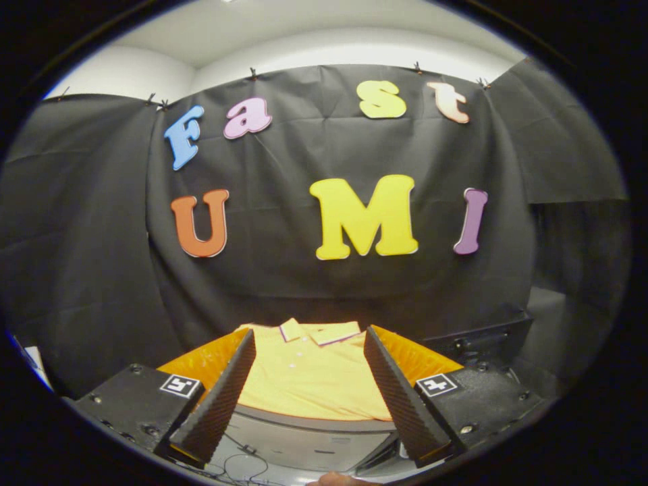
Input: Judging by depth only, is the black case at (482, 337) nearer to the viewer than the yellow polo shirt at (307, 378)?
Output: No
Input: What's the distance to the spot at pixel (473, 232) from the camera position? No need to be exact. Reply in plain English.
Output: Approximately 0.72 meters.
Input: Could you estimate how far the spot at pixel (238, 295) is from the camera? No need to be exact. Reply in plain English.
Output: That's 0.87 meters.
Input: What is the direct line distance between the black case at (482, 337) and the yellow polo shirt at (307, 378)? No need to be exact. Reply in plain English.
Output: My estimate is 0.44 meters.
